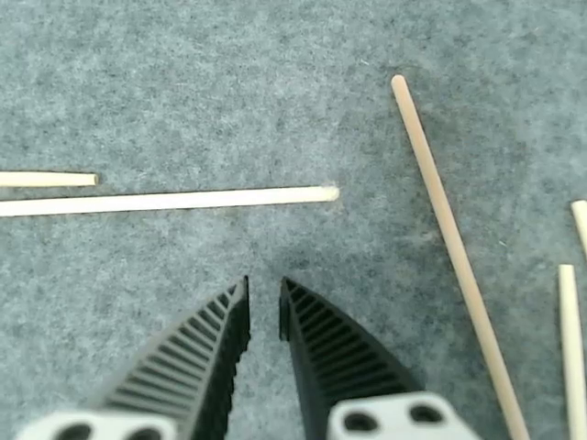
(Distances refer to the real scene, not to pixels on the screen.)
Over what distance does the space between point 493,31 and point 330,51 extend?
2.95 inches

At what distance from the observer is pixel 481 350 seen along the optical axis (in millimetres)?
179

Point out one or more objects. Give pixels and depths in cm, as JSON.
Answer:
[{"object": "slanted chopstick", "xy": [454, 257], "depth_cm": 18.0}, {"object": "loose chopstick", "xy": [183, 200], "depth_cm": 18.1}]

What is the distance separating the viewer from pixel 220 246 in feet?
0.592

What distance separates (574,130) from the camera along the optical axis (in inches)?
7.29

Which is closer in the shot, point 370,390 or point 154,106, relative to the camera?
point 370,390

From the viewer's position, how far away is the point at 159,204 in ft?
0.592

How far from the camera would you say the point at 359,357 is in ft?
0.308

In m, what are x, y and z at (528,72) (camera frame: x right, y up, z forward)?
(0.108, 0.067, 0.188)

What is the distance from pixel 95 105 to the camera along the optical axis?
18.6 centimetres

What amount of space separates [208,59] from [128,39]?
0.037 meters

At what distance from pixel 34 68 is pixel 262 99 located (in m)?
0.105

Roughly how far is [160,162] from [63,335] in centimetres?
8.4

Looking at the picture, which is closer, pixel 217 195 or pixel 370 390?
pixel 370 390

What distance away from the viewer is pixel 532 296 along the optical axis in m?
0.180

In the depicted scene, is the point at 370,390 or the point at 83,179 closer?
the point at 370,390

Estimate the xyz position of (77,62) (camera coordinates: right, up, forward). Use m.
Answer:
(-0.097, 0.072, 0.188)

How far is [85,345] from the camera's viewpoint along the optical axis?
6.98 inches
